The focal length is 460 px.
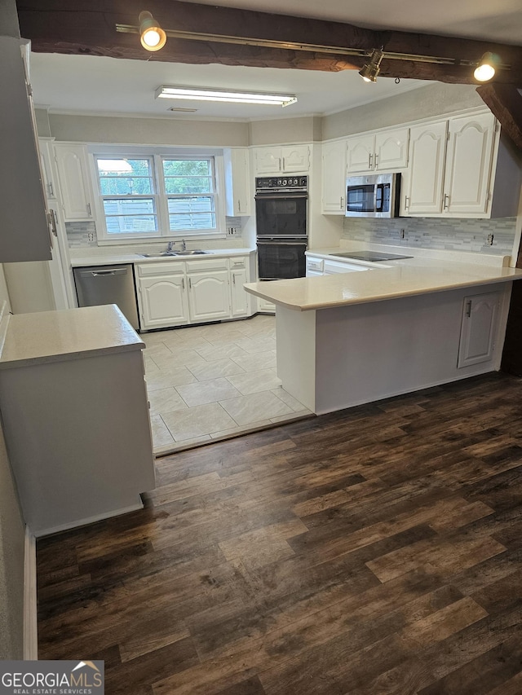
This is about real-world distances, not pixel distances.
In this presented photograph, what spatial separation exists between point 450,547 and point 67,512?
70.6 inches

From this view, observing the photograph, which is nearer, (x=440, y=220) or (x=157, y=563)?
(x=157, y=563)

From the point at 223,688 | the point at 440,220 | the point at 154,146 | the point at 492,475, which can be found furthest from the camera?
the point at 154,146

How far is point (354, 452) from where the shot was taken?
2834 millimetres

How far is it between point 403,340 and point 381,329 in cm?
25

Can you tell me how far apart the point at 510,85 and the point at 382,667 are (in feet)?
11.5

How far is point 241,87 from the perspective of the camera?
13.2ft

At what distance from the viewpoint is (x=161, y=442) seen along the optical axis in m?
2.98

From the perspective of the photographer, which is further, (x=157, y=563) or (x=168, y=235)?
(x=168, y=235)

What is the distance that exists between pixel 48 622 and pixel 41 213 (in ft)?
5.13

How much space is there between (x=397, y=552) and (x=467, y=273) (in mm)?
2399

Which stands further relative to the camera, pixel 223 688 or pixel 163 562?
pixel 163 562

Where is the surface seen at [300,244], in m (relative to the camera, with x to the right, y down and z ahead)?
(0.48, -1.26, 5.61)

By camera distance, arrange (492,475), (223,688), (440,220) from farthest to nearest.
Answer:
(440,220) > (492,475) > (223,688)

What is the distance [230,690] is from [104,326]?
1713mm

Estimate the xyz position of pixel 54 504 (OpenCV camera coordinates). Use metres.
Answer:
(-0.98, 0.75, 2.18)

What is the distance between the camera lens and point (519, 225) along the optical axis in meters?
3.60

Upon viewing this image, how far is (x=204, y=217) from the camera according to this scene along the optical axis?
20.1 feet

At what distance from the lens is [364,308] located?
10.8 ft

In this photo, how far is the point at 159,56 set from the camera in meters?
2.26

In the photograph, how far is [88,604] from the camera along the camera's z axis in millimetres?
1812

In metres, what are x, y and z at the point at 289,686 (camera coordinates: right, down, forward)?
(0.09, 1.10, 1.48)

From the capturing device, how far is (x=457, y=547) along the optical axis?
205 cm
